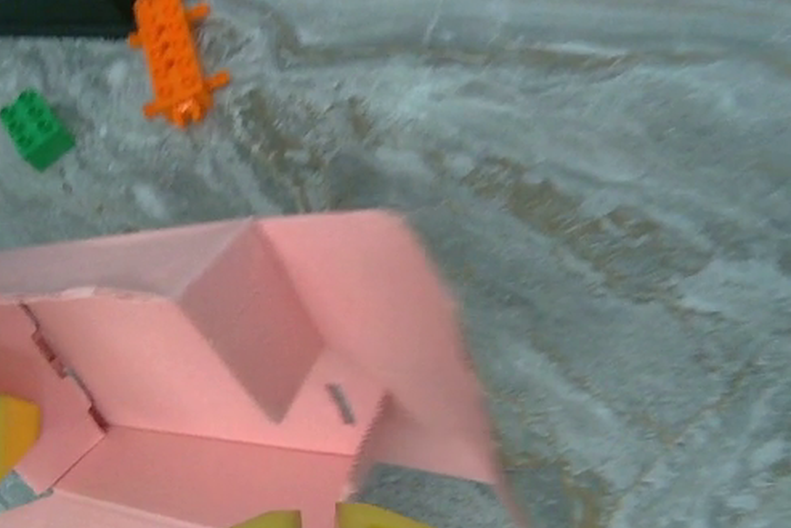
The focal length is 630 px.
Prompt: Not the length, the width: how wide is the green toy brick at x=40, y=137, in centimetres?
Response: 3.3 cm

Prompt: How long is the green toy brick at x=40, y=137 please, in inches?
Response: 1.9 in

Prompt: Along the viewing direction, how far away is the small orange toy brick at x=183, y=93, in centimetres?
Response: 38.6 cm

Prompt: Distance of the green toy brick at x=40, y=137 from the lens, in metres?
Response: 0.406 m

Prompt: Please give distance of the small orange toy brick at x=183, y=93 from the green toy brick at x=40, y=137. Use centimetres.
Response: 10.2 cm

